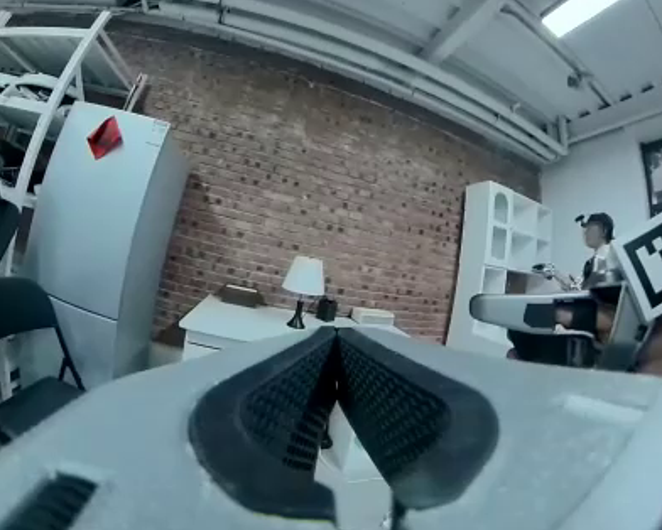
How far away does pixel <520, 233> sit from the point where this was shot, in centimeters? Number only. 193
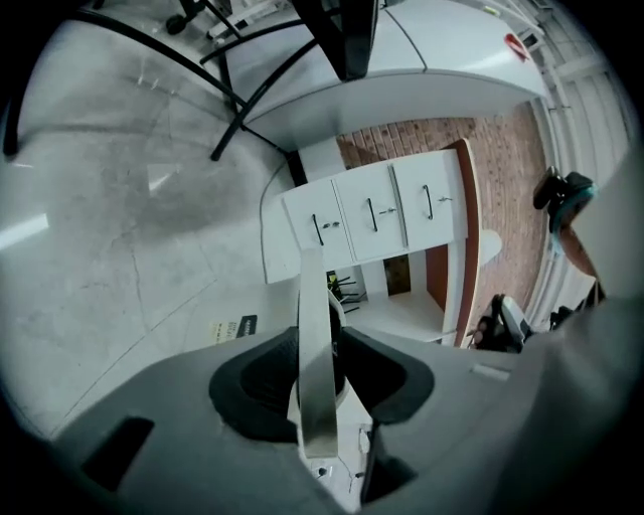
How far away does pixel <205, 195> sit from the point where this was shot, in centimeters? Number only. 30
